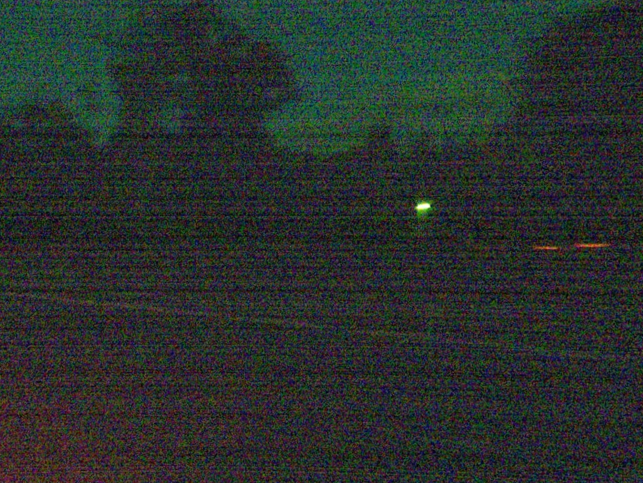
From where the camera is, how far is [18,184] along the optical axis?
73.6 m

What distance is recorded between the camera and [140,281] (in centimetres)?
1275

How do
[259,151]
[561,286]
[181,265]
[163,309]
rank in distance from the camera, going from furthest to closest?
[259,151]
[181,265]
[163,309]
[561,286]

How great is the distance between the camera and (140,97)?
225 ft

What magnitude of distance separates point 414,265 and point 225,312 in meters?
2.97

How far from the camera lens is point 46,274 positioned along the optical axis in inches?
557

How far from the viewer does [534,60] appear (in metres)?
56.1

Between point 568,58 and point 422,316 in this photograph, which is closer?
point 422,316

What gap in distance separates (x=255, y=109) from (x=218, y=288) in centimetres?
6455

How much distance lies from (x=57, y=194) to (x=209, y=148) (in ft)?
50.7

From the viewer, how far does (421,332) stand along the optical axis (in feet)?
30.4

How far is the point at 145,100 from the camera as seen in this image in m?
69.6

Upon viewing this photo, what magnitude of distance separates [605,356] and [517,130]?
5539cm

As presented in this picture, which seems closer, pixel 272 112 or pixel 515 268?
pixel 515 268

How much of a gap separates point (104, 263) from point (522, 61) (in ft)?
205

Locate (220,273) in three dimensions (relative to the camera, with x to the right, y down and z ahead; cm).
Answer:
(-175, 53, 1184)

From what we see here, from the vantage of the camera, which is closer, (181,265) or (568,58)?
(181,265)

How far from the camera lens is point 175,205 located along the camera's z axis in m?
63.5

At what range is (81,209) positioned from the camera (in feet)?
204

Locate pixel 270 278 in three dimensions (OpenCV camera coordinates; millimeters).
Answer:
(-853, 577, 11355)

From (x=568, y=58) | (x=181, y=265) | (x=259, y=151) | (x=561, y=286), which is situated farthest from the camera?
(x=259, y=151)

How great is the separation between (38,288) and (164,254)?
3.44 metres

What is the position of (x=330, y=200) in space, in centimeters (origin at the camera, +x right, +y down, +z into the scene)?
(76, -443, 7884)
